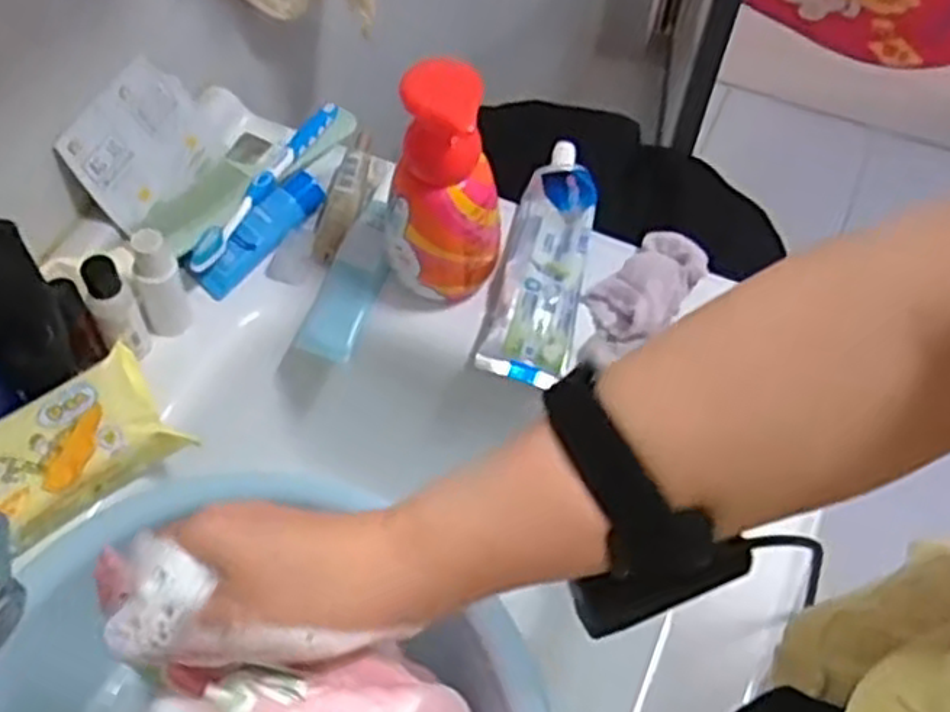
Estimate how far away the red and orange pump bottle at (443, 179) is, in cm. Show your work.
Edge pixels: (443, 57), (443, 303)
True size ~ 14.8 cm
Apparent size = 303 - 57 = 246 px
Focal length ~ 920 px
Distance = focal length * true size / apparent size = 920 * 14.8 / 246 = 55.3 cm
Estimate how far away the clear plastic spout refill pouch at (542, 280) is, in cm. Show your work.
Edge pixels: (574, 143), (508, 379)
True size ~ 16.3 cm
Apparent size = sqrt((574 - 508)**2 + (379 - 143)**2) = 245 px
Distance = focal length * true size / apparent size = 920 * 16.3 / 245 = 61.2 cm
